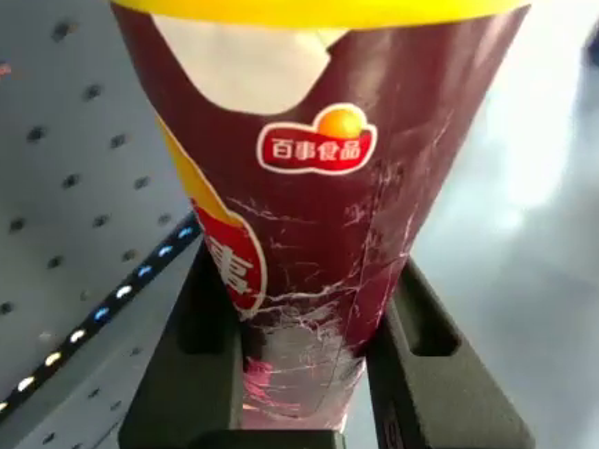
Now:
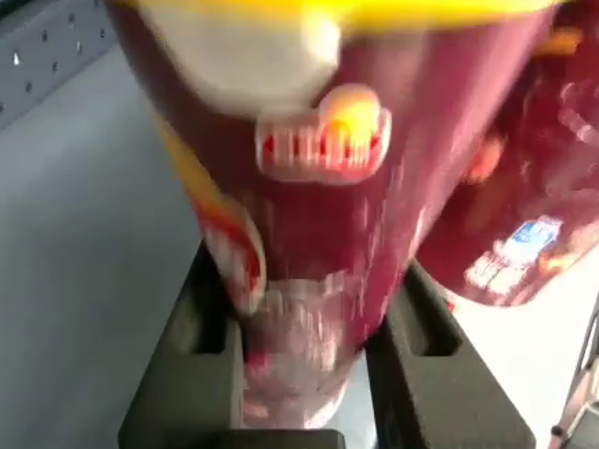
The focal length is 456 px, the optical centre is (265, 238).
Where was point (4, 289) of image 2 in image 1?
out of view
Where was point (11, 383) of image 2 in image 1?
out of view
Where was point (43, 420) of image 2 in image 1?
out of view
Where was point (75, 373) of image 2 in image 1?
out of view
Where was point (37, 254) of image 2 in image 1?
out of view
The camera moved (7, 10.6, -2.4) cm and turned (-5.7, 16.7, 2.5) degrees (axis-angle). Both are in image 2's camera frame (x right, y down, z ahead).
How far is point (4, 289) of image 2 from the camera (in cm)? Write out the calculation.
Same point in image 1: out of view, so can't triangulate
Depth by eye ≈ 22.2 cm
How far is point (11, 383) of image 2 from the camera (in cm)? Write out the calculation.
Same point in image 1: out of view, so can't triangulate
Depth by eye ≈ 19.9 cm
